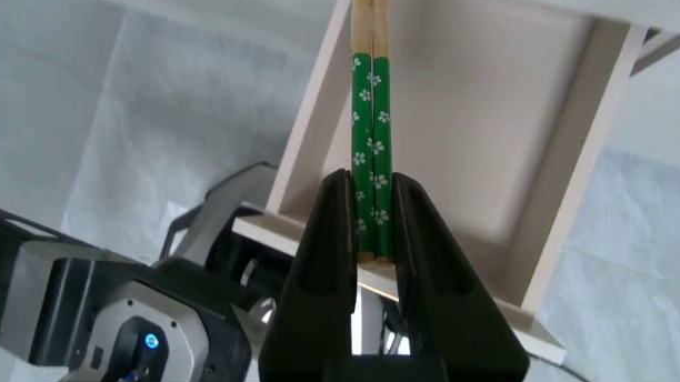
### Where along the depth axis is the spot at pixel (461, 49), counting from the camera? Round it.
About 56 centimetres from the camera.

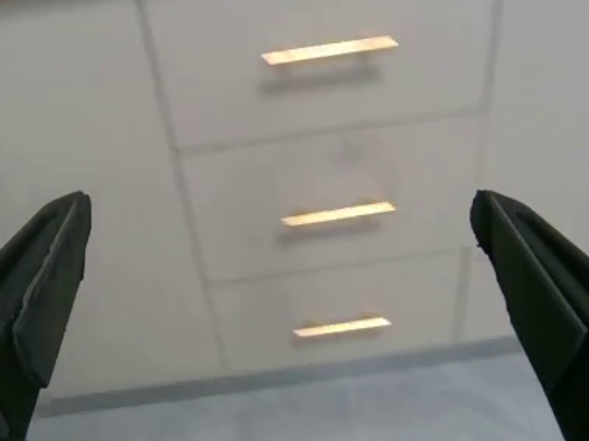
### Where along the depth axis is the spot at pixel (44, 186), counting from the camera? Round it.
About 65 centimetres from the camera.

